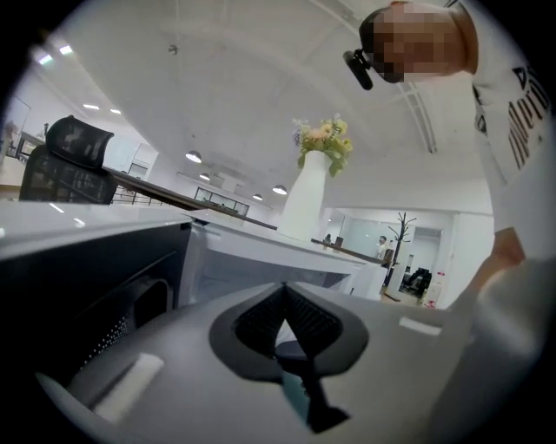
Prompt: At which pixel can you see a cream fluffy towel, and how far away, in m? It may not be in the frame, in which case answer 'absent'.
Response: absent

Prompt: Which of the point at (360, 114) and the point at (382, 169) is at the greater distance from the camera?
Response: the point at (382, 169)

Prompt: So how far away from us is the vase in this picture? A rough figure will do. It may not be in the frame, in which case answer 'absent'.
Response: 0.3 meters

